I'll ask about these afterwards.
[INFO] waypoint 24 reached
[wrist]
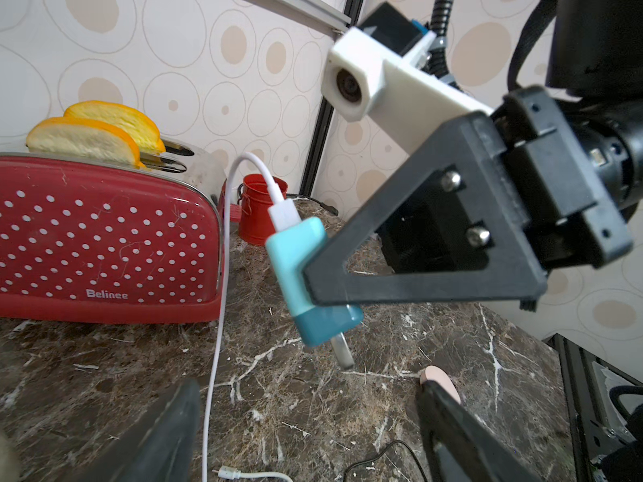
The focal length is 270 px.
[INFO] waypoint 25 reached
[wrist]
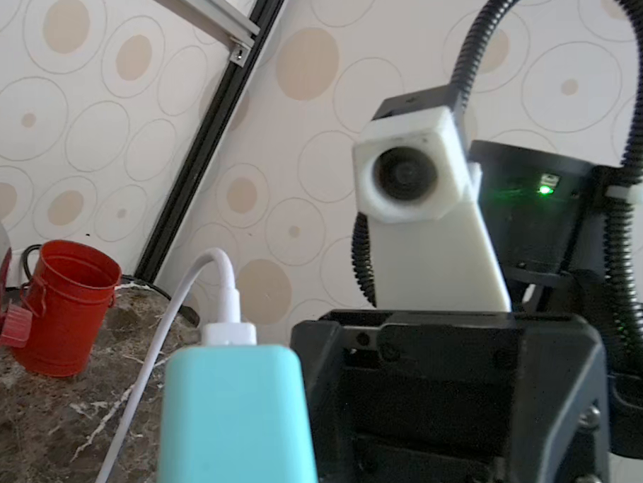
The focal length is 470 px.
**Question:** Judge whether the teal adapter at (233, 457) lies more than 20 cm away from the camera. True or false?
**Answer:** false

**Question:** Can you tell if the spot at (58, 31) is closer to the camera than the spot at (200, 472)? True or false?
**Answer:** false

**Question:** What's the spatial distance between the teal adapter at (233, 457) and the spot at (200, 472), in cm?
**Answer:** roughly 0.6 cm

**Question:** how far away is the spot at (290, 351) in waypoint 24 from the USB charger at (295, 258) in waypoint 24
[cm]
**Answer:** roughly 32.0 cm

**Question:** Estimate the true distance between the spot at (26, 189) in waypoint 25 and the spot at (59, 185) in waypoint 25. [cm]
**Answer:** roughly 5.0 cm

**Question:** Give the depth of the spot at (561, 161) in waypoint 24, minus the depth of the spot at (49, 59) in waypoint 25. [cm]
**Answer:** -39.7 cm

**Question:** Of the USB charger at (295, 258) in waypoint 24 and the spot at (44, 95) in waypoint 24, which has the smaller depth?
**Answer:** the USB charger at (295, 258) in waypoint 24

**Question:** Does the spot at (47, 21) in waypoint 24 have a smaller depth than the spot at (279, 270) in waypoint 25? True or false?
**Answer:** true

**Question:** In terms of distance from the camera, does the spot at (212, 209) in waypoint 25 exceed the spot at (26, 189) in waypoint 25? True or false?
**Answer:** true

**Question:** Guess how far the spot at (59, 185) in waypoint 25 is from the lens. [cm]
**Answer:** roughly 60.7 cm

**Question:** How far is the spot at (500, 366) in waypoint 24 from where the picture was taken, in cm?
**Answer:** roughly 49.8 cm

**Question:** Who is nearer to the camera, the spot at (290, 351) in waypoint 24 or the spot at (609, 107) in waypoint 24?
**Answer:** the spot at (609, 107) in waypoint 24

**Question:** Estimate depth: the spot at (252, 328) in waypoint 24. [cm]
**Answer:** roughly 40.2 cm

